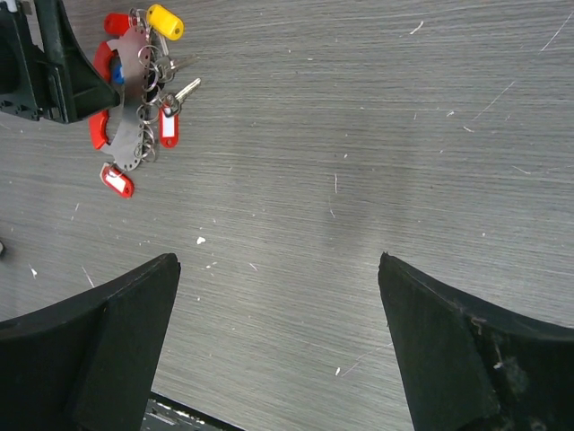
**Question:** Cropping away the lower part of the picture bit by bit, which of the red-tagged key seen at [117, 180] or the silver key seen at [172, 101] is the last to remain?
Options: the red-tagged key | the silver key
**Answer:** the silver key

**Question:** Would cropping away the right half of this picture keep the silver key seen at [172, 101] in view?
Options: no | yes
**Answer:** yes

